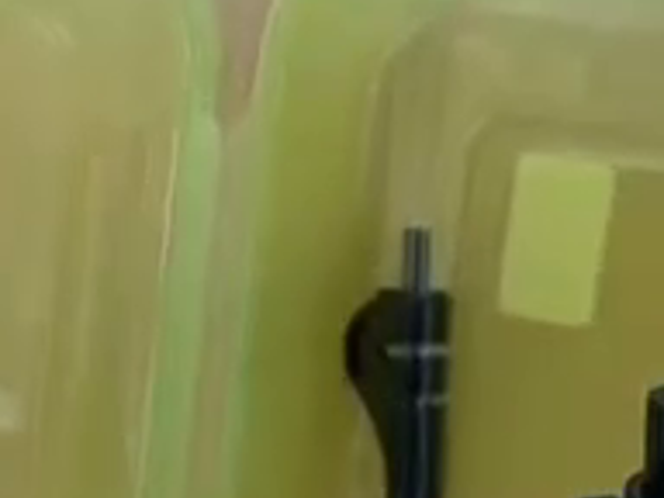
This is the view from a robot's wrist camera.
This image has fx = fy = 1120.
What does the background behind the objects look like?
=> It is a blurry, smooth-looking area in shades of yellow and green.
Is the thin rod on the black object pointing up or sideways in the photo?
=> The thin rod is pointing up in the photo.
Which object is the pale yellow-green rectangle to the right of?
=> The black object with a thin rod
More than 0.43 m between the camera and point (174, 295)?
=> nope
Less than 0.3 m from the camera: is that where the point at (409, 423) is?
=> yep
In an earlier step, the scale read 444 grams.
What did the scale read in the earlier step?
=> The scale read 444 grams.
